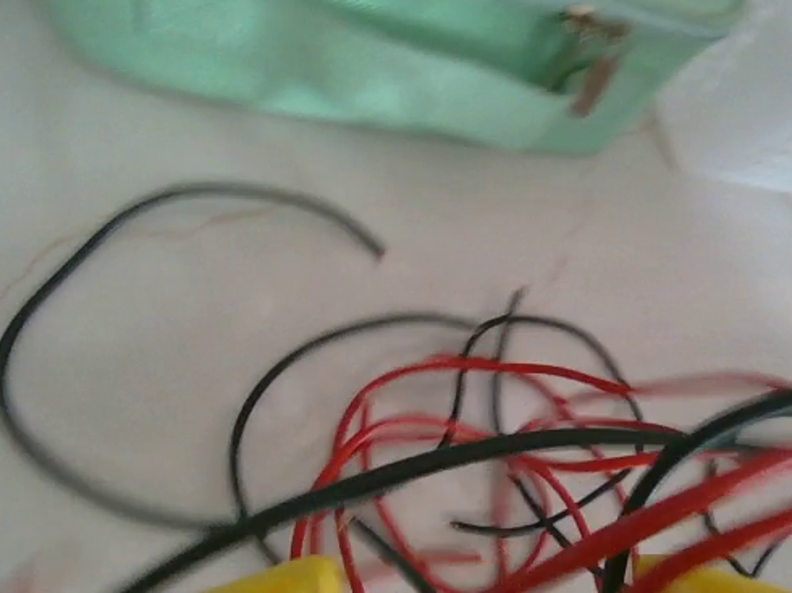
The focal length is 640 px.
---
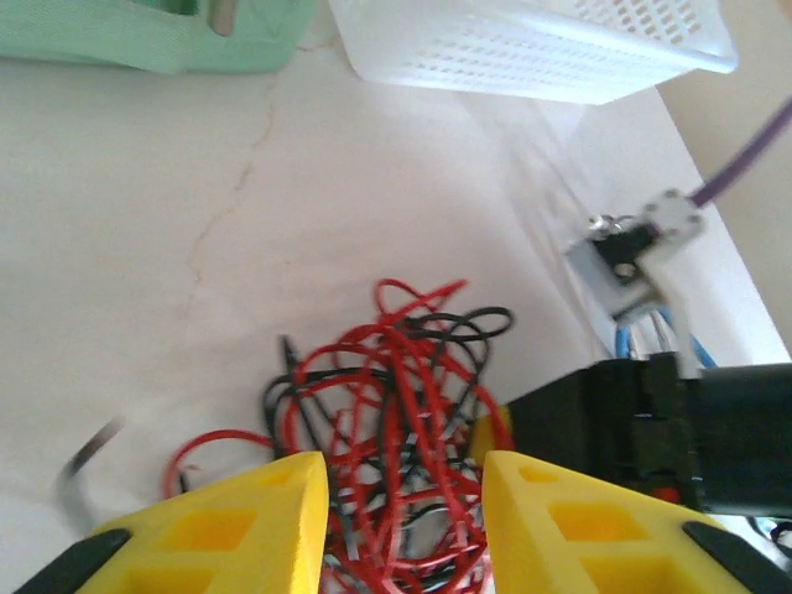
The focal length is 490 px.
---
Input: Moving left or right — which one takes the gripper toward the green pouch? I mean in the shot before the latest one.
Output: right
